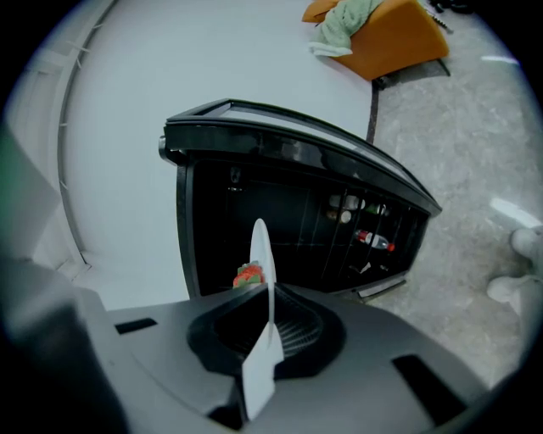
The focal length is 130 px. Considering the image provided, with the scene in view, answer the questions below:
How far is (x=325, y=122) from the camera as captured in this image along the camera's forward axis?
0.414 m

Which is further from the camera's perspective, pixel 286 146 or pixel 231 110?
pixel 231 110

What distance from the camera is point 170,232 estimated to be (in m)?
0.636

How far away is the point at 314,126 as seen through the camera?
40.2cm

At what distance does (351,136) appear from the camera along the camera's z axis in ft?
1.430

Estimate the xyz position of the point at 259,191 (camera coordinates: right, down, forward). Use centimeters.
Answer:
(-5.2, -10.8, 50.6)

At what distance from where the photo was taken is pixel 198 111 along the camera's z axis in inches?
6.52

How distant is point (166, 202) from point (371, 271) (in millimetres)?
1068

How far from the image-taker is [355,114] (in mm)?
659

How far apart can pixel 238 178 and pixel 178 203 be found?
121 mm

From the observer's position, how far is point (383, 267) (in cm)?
47.4

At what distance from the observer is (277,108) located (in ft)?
1.208

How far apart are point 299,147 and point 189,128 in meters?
0.151

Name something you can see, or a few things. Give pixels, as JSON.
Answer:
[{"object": "plate", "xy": [261, 255]}]

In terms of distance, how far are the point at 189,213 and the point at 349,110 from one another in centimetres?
108.0

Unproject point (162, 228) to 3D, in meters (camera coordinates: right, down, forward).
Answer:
(-0.649, 0.062, 0.620)

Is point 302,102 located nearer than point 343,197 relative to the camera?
No

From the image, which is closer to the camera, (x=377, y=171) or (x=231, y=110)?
(x=377, y=171)
